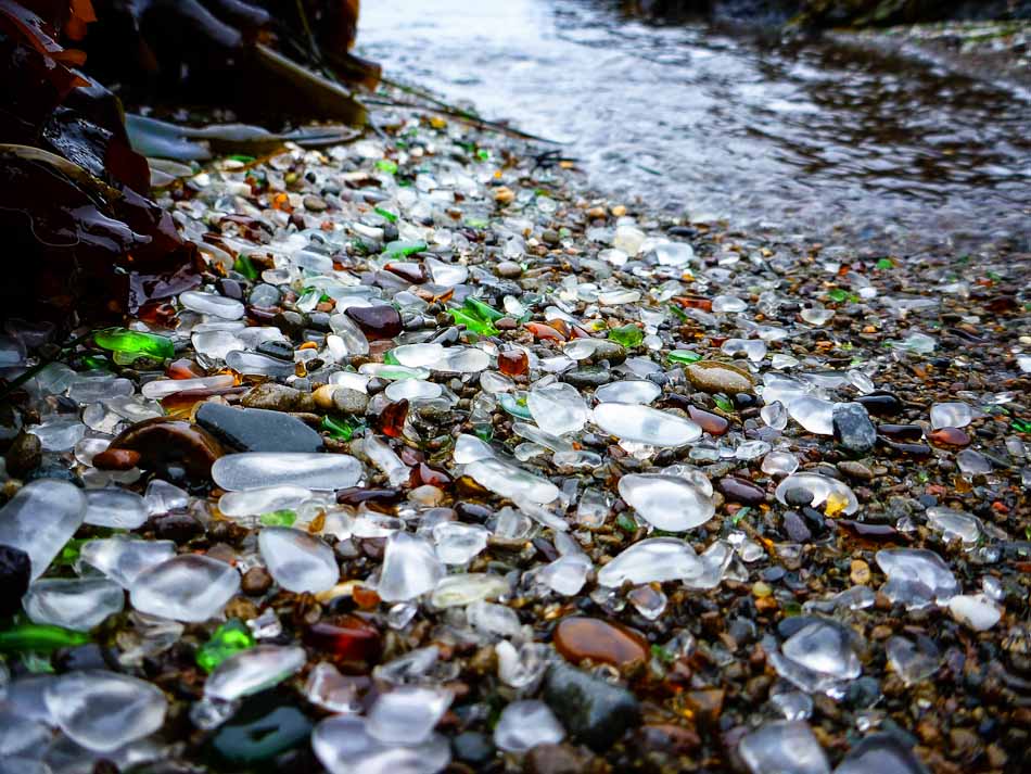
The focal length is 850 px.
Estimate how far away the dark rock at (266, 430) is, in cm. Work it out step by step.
Opposite edges: (195, 422), (322, 440)
Real span ≈ 2.8 cm
Span in pixels = sqrt((322 - 195)^2 + (440 - 422)^2) = 128 px
Depth = focal length * real span / span in pixels = 850 * 2.8 / 128 = 18.6 cm
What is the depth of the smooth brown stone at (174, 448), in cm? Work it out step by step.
Opposite edges: (116, 436), (220, 455)
Real span ≈ 2.2 cm
Span in pixels = sqrt((220 - 116)^2 + (455 - 436)^2) = 106 px
Depth = focal length * real span / span in pixels = 850 * 2.2 / 106 = 17.6 cm
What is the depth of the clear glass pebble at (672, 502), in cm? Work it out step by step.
Opposite edges: (619, 492), (714, 506)
Real span ≈ 2.0 cm
Span in pixels = sqrt((714 - 619)^2 + (506 - 492)^2) = 96 px
Depth = focal length * real span / span in pixels = 850 * 2.0 / 96 = 17.7 cm
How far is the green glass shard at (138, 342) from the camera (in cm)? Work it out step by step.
Opposite edges: (94, 337), (174, 349)
Real span ≈ 2.0 cm
Span in pixels = sqrt((174 - 94)^2 + (349 - 337)^2) = 81 px
Depth = focal length * real span / span in pixels = 850 * 2.0 / 81 = 21.0 cm
